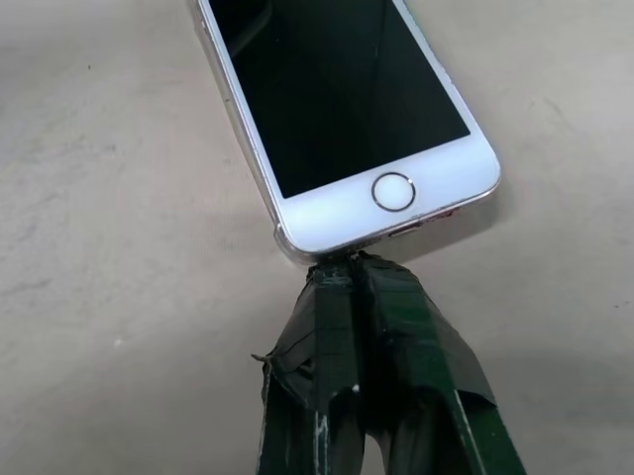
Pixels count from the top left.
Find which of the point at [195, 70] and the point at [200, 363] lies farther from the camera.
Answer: the point at [195, 70]
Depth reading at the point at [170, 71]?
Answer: roughly 0.117 m
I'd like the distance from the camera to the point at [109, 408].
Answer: roughly 0.092 m
